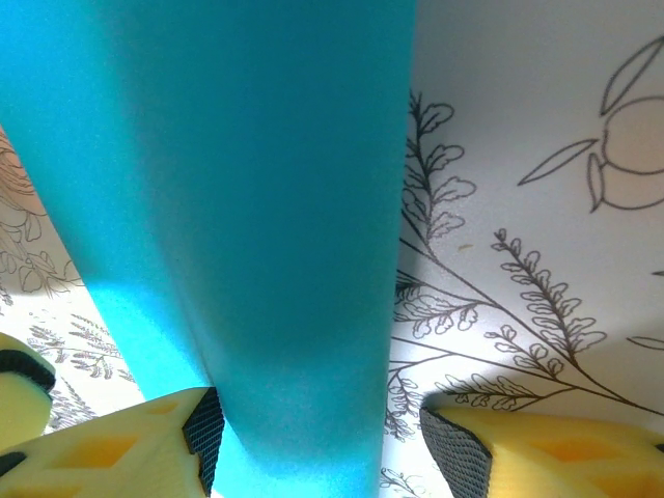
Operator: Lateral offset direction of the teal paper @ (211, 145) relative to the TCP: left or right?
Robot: left
